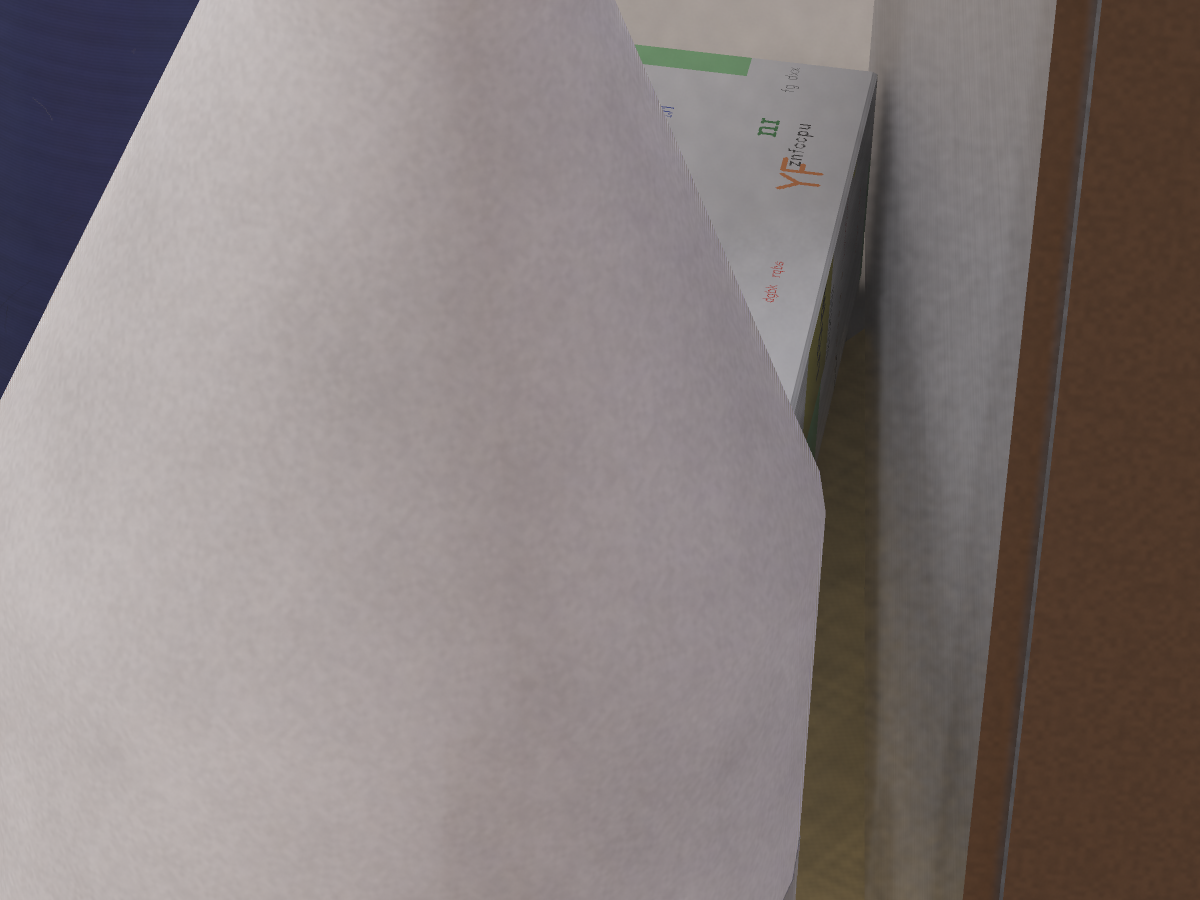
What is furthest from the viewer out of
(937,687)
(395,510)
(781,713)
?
(937,687)

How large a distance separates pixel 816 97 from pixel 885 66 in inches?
0.49

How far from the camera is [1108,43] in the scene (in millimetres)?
421

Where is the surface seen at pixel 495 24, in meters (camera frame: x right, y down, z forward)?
(-0.008, -0.034, 0.396)

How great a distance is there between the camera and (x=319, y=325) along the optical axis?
400 millimetres

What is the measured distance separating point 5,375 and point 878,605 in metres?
0.139

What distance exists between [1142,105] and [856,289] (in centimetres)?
40.6

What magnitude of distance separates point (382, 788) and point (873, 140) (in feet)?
1.451

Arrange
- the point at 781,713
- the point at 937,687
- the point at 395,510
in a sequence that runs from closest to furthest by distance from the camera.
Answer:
the point at 395,510, the point at 781,713, the point at 937,687

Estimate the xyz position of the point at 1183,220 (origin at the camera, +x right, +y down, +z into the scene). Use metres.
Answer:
(0.051, -0.020, 0.429)

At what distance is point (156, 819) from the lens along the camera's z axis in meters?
0.416

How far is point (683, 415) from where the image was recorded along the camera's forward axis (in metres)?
0.412

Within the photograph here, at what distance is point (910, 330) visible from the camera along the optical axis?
2.159ft

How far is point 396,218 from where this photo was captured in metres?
0.398

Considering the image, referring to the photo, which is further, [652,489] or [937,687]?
[937,687]

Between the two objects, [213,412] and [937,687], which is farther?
[937,687]

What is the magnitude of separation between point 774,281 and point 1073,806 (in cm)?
29.9

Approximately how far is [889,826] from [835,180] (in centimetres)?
17.7

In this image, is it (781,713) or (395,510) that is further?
(781,713)

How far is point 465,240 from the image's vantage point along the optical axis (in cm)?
39.9

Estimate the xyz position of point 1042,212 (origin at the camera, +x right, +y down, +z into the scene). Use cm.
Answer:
(3.9, -2.1, 43.5)

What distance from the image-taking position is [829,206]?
77.7cm

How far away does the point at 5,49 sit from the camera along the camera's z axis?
2.335ft
